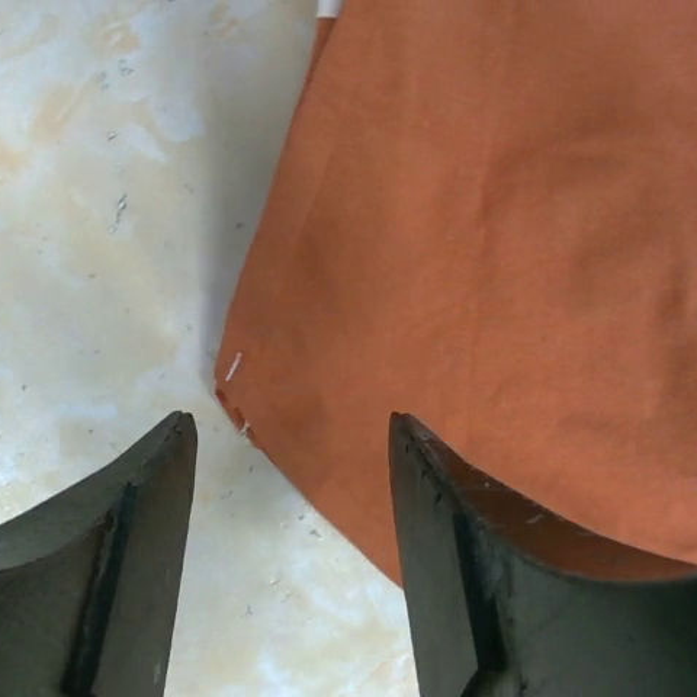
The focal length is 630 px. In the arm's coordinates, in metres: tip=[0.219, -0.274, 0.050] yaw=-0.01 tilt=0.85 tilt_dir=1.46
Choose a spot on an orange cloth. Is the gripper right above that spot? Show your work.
Orange cloth: at (504, 282)
Going straight down, the gripper lands at: (276, 411)
Offset right in the picture ~ 0.068 m
Offset up in the picture ~ 0.038 m
Picture right, in the arm's axes = (cos(yaw), sin(yaw)) = (cos(-0.01), sin(-0.01)) = (1.000, -0.010)
Picture up, in the arm's axes = (-sin(yaw), cos(yaw)) = (0.010, 1.000)
Move = offset right * picture right + offset up * picture up = 0.068 * (1.000, -0.010) + 0.038 * (0.010, 1.000) = (0.068, 0.037) m
New position = tip + move = (0.219, -0.274) + (0.068, 0.037) = (0.287, -0.237) m
Length of the move = sqrt(0.068**2 + 0.037**2) = 0.077 m
Lined up (within 0.02 m)? 0.077 >= 0.02, so no
